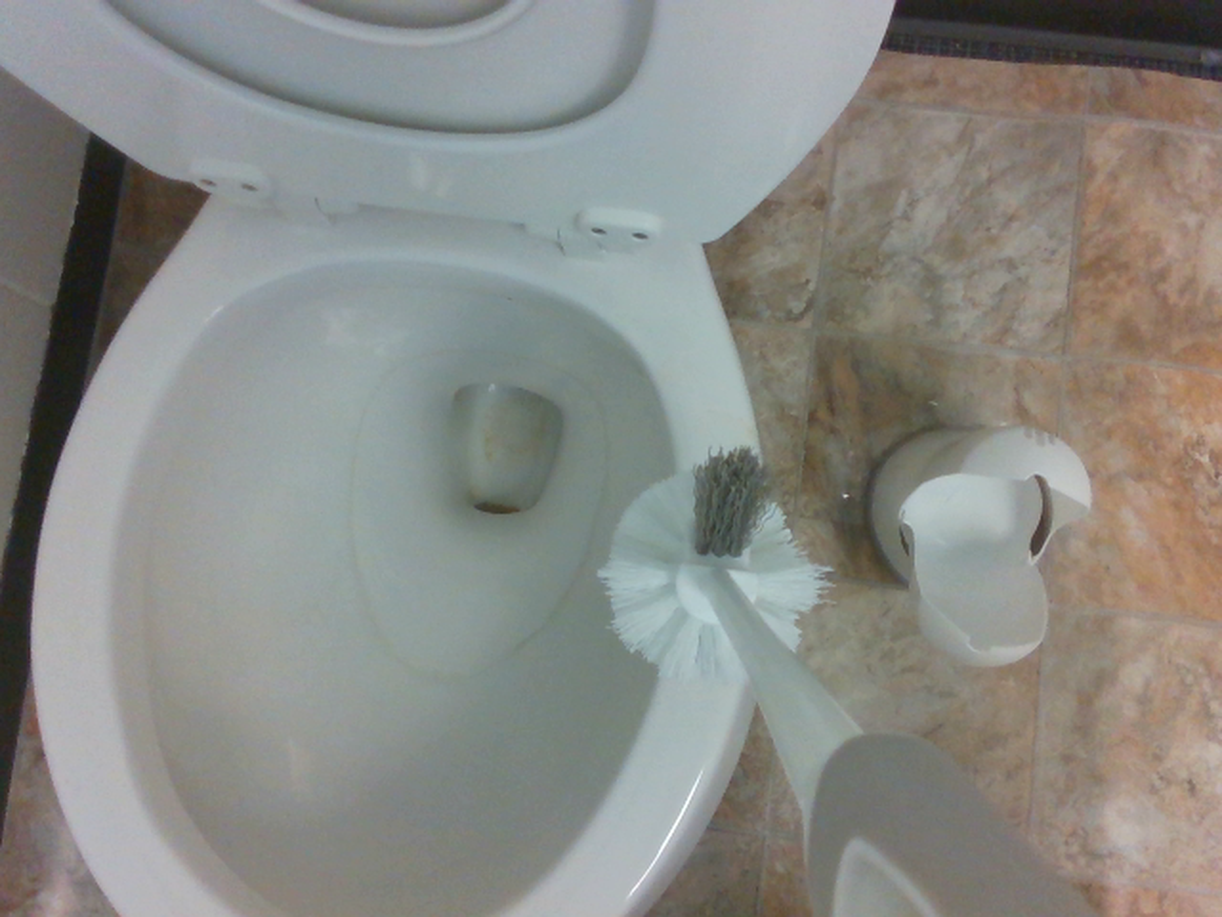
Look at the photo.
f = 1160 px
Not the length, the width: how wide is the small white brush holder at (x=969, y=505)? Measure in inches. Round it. 5 in
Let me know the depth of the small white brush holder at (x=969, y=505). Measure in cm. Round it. 81 cm
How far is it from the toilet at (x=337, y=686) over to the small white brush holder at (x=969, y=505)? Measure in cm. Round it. 44 cm
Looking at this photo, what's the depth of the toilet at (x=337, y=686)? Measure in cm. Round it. 69 cm
